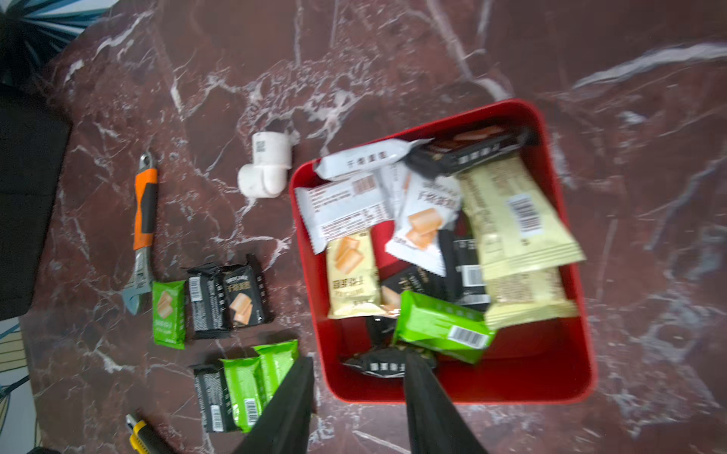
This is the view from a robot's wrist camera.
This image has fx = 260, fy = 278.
**Question:** To aim at the white pipe fitting, where should the TCP go, across and up or down?
**Answer:** Left 3.7 inches, up 0.6 inches

**Question:** The green packet at 448,328: nearer than 3 inches to the end effector's fingertips? (Y/N)
**Answer:** N

**Question:** how much distance between gripper fingers and the red box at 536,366
**Answer:** 7.1 inches

**Question:** Where's the white packet at 342,207 relative to the claw, left or right?
**Answer:** Left

**Question:** Along the gripper's pointing direction, how far is the fingertip plane from the white pipe fitting?
**Answer:** 7.0 inches

**Question:** How far is the white packet at 342,207 from where the picture was taken?
**Answer:** 8.9 inches

